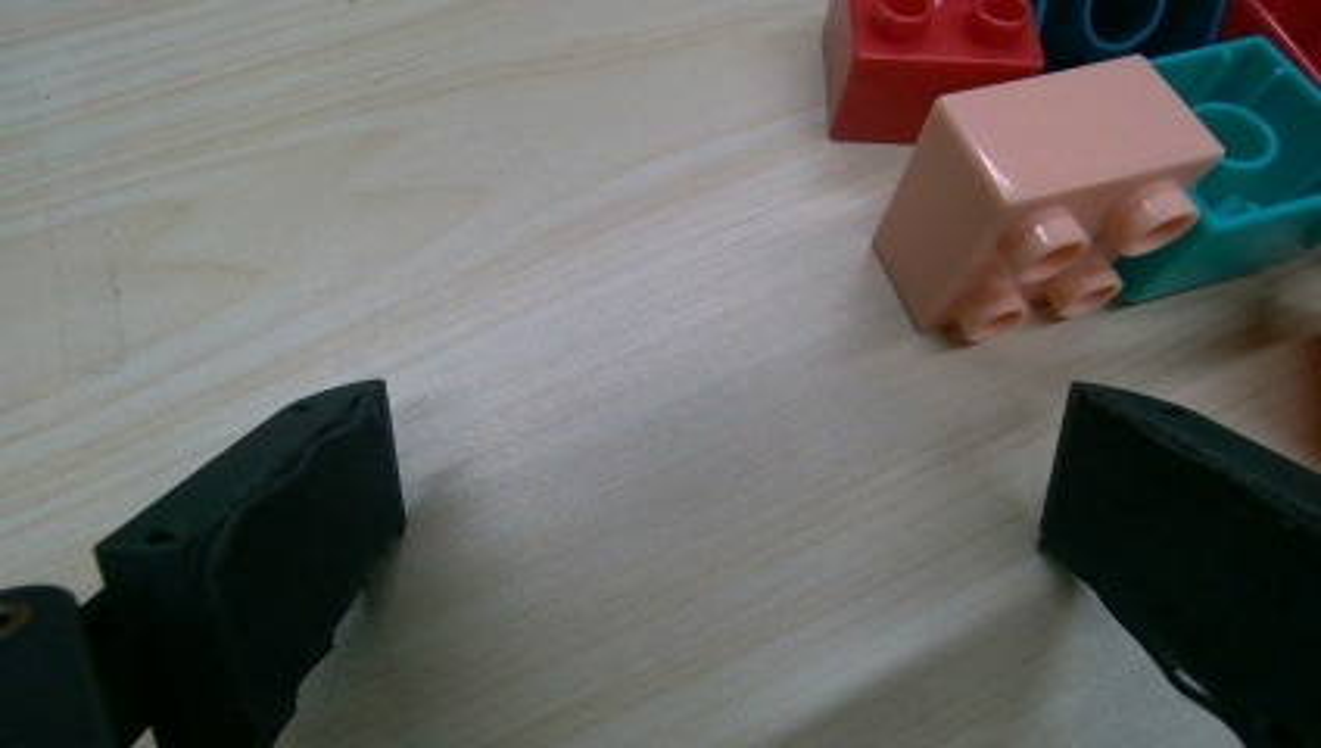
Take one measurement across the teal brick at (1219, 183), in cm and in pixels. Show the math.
Physical size ≈ 3.7 cm
Edges: (1219, 45), (1219, 282)
Apparent size = 282 - 45 = 237 px
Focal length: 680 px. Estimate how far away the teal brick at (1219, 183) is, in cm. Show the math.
Distance from the camera = focal length × physical size / apparent size = 680 × 3.7 / 237 = 10.6 cm
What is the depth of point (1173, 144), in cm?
8.6
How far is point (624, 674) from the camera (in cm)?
8.9
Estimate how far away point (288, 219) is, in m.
0.122
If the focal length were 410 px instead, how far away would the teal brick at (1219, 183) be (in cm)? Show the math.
Distance from the camera = focal length × physical size / apparent size = 410 × 3.7 / 237 = 6.4 cm
